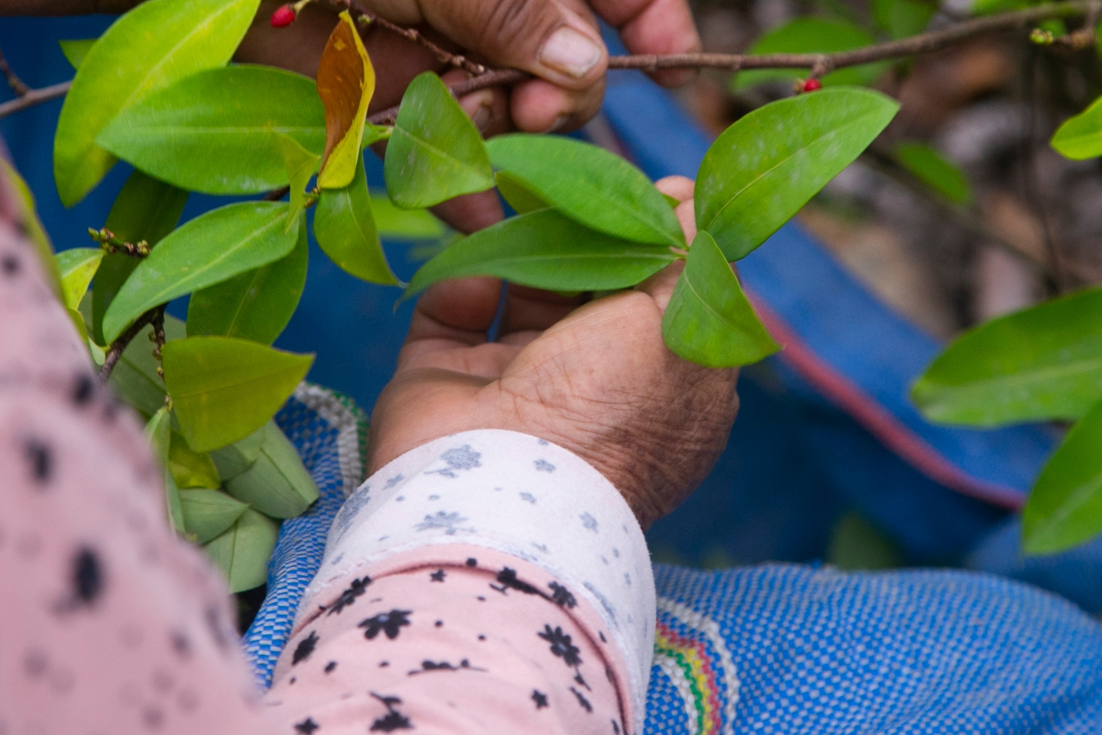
distance the white cuff with floral print at (512, 524) to point (513, 558): 10 mm
line length point (775, 161) to the bare twig at (869, 50): 73 mm
far object the white cuff with floral print at (512, 524) vs point (23, 447): the white cuff with floral print at (512, 524)
the bare twig at (869, 50) depth estimate: 524 mm
viewer distance to point (775, 161): 467 mm
true distance point (502, 560) to point (23, 447): 153 mm
depth of point (513, 558): 452 mm
point (502, 560) depth (from camera): 450 mm
